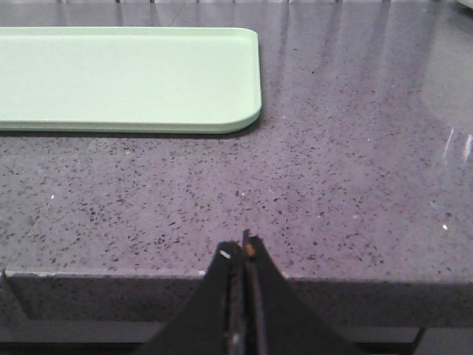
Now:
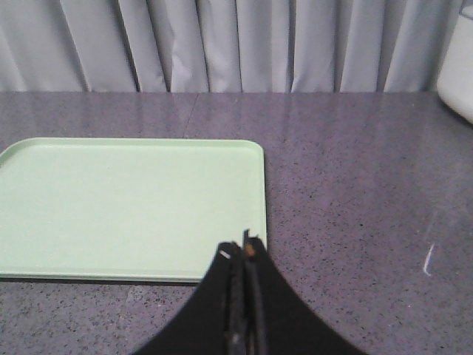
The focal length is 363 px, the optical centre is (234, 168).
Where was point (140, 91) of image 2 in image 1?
[119, 2]
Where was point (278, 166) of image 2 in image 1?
[274, 51]
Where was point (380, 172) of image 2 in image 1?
[393, 54]
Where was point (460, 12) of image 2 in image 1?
out of view
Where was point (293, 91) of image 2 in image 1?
[291, 2]
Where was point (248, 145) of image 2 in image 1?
[241, 33]
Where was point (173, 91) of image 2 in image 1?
[157, 2]
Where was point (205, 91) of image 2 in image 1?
[193, 2]
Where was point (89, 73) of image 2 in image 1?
out of view
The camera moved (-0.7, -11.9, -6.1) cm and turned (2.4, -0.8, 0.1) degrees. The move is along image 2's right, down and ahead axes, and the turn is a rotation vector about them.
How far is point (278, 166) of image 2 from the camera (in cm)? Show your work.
In image 1: (274, 51)
Lens distortion: small
With the camera's turn undone = (274, 51) rotated by (-2.4, 0.8, -0.1) degrees = (278, 67)
Shift in y = 67 - 166 = -99 px
Pixels from centre = 67 - 168 = -101 px
Depth = (focal length × move down - pixels from centre × move ahead) / shift = (363 × (-11.9) - (-101) × (-6.1)) / (-99) = (-4319.7 - 616.1) / (-99) = -4935.8 / (-99) = 49.9 cm
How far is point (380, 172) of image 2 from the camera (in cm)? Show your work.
In image 1: (393, 54)
Lens distortion: small
With the camera's turn undone = (393, 54) rotated by (-2.4, 0.8, -0.1) degrees = (397, 70)
Shift in y = 70 - 172 = -102 px
Pixels from centre = 70 - 168 = -98 px
Depth = (focal length × move down - pixels from centre × move ahead) / shift = (363 × (-11.9) - (-98) × (-6.1)) / (-102) = (-4319.7 - 597.8) / (-102) = -4917.5 / (-102) = 48.2 cm
